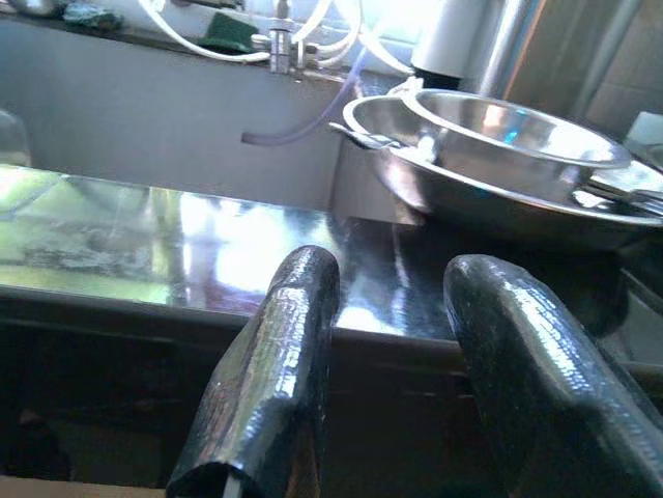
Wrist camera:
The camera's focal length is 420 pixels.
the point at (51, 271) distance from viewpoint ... 0.13 meters
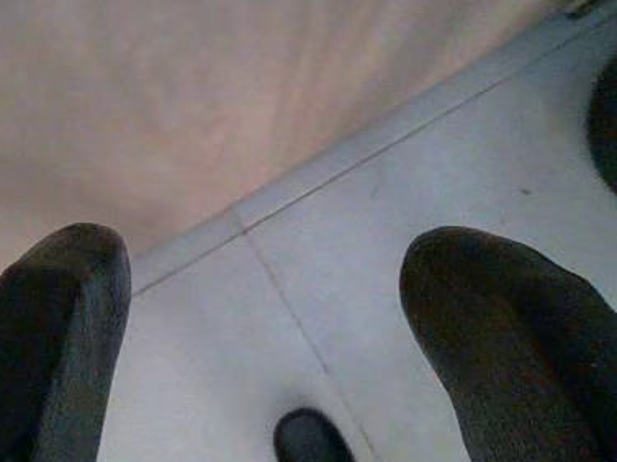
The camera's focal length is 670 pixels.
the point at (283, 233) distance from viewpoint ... 0.68 meters
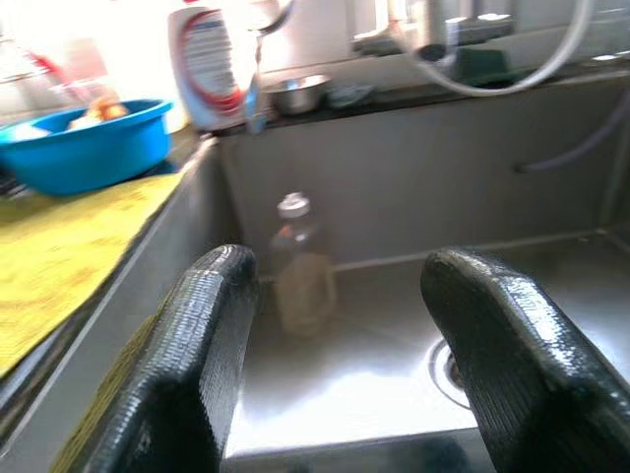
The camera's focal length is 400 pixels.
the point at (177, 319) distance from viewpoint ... 0.06 meters
